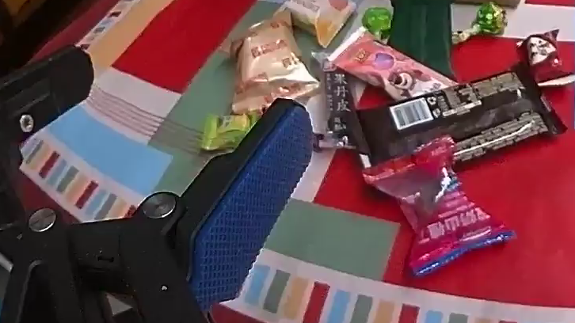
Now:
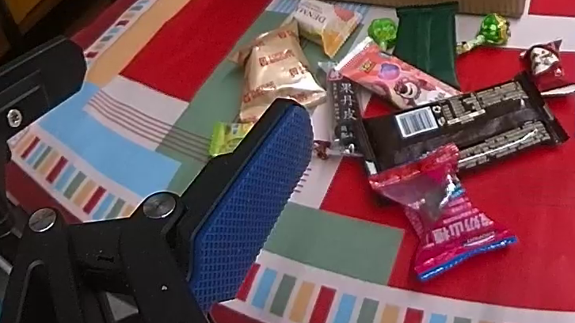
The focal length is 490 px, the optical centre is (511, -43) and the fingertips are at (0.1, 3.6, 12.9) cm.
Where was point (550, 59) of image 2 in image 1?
[547, 49]
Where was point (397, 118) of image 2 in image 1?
[392, 109]
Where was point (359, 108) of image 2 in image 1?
[353, 99]
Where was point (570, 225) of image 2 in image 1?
[568, 219]
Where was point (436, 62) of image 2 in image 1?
[431, 51]
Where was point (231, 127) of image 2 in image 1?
[223, 119]
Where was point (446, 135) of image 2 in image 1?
[441, 127]
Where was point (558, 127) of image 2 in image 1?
[556, 119]
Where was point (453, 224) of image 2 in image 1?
[449, 219]
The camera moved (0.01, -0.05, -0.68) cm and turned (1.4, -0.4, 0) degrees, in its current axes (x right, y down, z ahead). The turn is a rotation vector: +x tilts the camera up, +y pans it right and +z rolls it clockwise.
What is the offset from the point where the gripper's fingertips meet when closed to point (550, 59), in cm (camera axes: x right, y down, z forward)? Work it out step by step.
Same point in image 1: (547, 49)
Lens distortion: small
With the camera's turn undone = (547, 49) rotated by (-1.4, 0.4, 0) degrees = (551, 62)
Disparity in y = 62 - 59 = 3 px, too small to triangulate
Depth by eye ≈ 35.3 cm
Right of the camera ≈ 2.8 cm
Down from the camera ≈ 7.5 cm
From the fingertips = (right, down, depth) - fingertips = (2.8, 7.5, 35.3) - (0.1, 3.6, 12.9) = (2.7, 3.9, 22.4) cm
Between the fingers? no
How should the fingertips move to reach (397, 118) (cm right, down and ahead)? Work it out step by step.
Same point in image 1: (392, 109)
Lens distortion: small
With the camera's turn undone = (392, 109) rotated by (-1.4, 0.4, 0) degrees = (395, 122)
Disparity in y = 122 - 118 = 4 px, too small to triangulate
Depth by eye ≈ 29.5 cm
Right of the camera ≈ -7.3 cm
Down from the camera ≈ 10.3 cm
From the fingertips = (right, down, depth) - fingertips = (-7.3, 10.3, 29.5) - (0.1, 3.6, 12.9) = (-7.4, 6.7, 16.6) cm
Between the fingers? no
